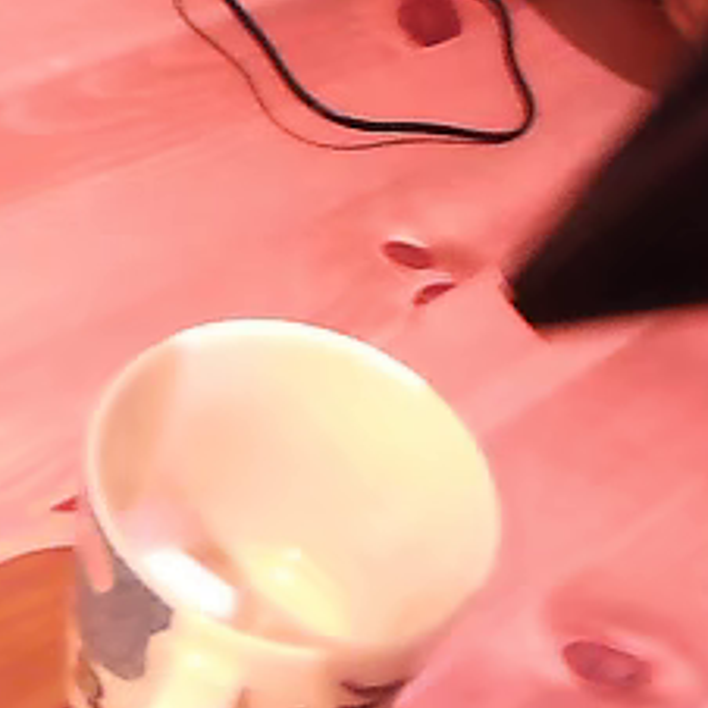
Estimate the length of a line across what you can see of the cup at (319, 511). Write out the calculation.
Actual span ~ 8.8 cm
Endpoints: (77, 621), (474, 442)
Apparent span = sqrt((474 - 77)**2 + (621 - 442)**2) = 435 px
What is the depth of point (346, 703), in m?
0.268
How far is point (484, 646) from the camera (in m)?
0.361
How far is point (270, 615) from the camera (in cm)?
34.7
